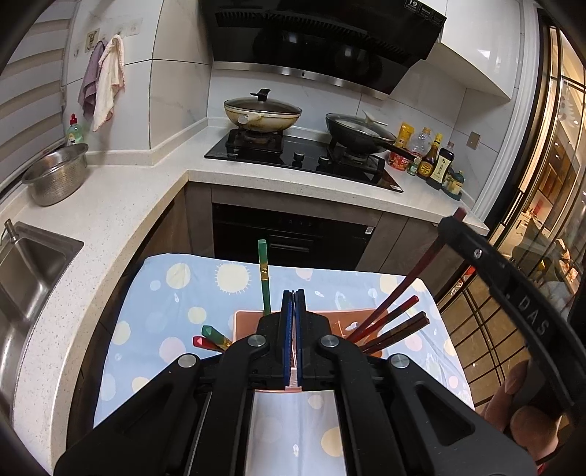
What is the distance between point column 320, row 338 and point column 382, row 290, measured point to point? Measure in mm. Roughly is fine.
Answer: Close to 434 millimeters.
Which one is deeper in the image, point column 382, row 290 or point column 206, row 306?
Answer: Farther: point column 382, row 290
If I'm looking through this camera, how far away is point column 320, row 338? Measure in mm. Roughly is fine.
Answer: Estimated at 79 millimeters.
Does point column 189, row 237 lie beyond 1600 millimeters of the camera?
Answer: no
Depth-wise, which is further back, point column 436, row 320 or point column 449, row 282?
Answer: Point column 449, row 282, it's more distant.
depth from camera for point column 279, row 250
Measure in mm. Roughly is fine.
Answer: Estimated at 857 millimeters.
